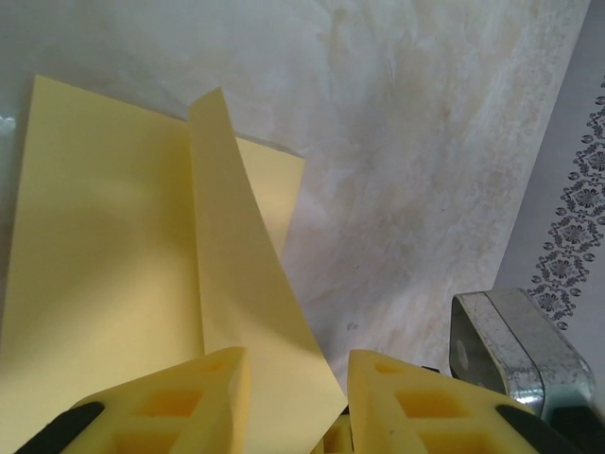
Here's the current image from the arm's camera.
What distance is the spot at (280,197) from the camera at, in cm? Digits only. 14.8
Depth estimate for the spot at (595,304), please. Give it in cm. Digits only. 58.4
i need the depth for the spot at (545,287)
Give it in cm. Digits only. 62.1
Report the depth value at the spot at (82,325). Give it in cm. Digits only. 10.3
